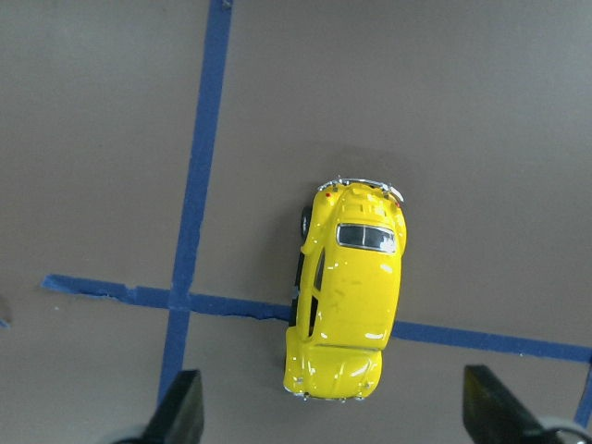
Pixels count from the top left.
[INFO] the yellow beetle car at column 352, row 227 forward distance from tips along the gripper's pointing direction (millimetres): 31
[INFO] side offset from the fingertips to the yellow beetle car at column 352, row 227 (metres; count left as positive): -0.01
